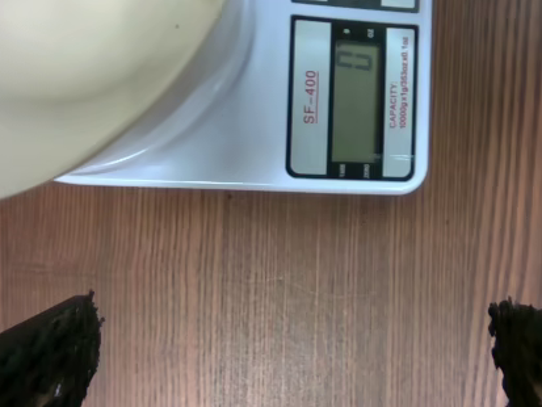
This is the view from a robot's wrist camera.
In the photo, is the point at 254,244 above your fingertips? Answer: yes
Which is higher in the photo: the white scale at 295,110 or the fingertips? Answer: the white scale at 295,110
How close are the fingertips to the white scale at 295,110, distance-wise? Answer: approximately 0.101 m
